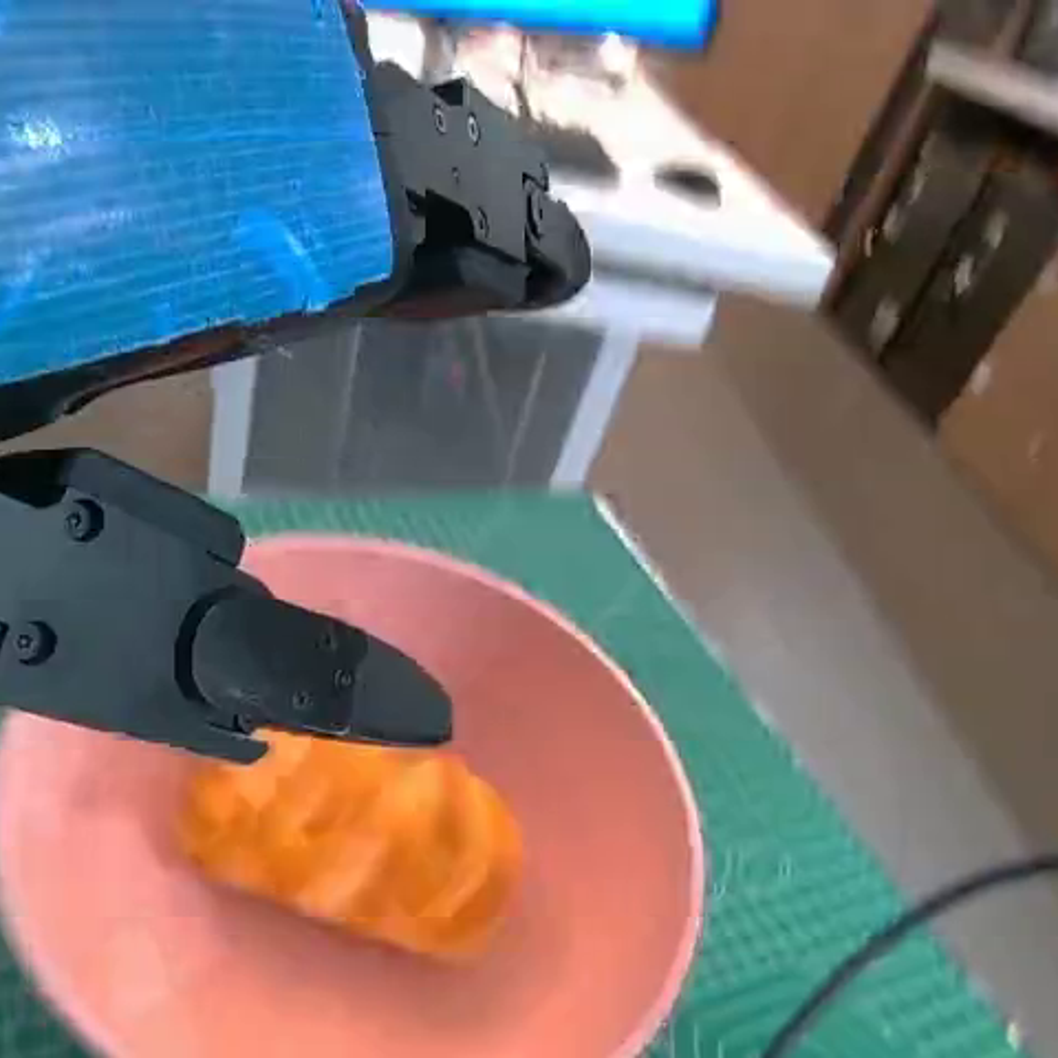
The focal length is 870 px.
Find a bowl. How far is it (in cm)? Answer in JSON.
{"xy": [594, 728], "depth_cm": 28.6}
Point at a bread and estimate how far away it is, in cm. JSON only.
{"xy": [364, 836], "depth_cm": 25.5}
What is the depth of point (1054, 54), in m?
2.18
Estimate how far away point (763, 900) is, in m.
0.35
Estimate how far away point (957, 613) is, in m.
1.71
